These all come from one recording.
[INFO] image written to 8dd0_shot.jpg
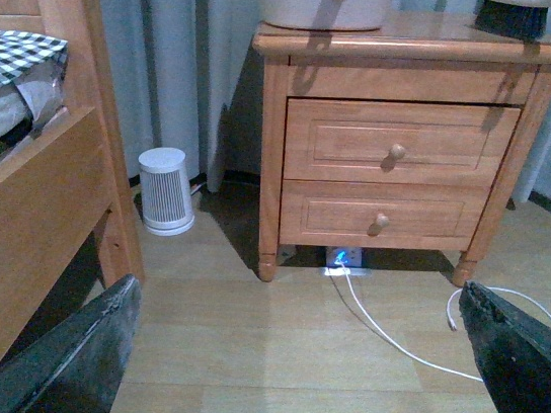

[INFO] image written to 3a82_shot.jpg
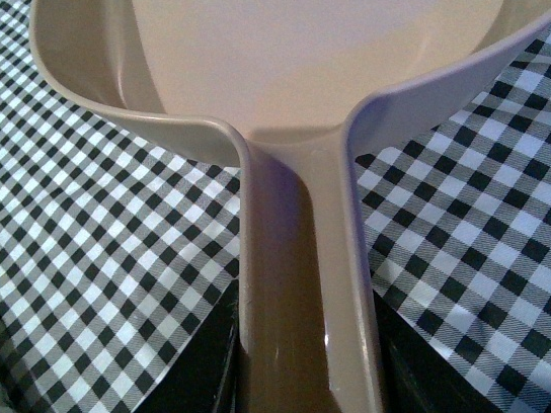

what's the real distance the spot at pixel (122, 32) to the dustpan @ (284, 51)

0.09m

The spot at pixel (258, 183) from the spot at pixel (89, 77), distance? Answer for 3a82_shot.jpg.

They're about 0.12m apart.

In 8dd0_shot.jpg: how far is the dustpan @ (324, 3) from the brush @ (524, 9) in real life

They're about 0.32m apart.

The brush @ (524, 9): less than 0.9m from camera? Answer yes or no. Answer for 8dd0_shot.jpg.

yes

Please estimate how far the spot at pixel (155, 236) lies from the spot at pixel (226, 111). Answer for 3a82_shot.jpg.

The distance is about 0.12m.

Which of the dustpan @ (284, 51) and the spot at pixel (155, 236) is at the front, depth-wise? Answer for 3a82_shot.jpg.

Looks like the dustpan @ (284, 51).

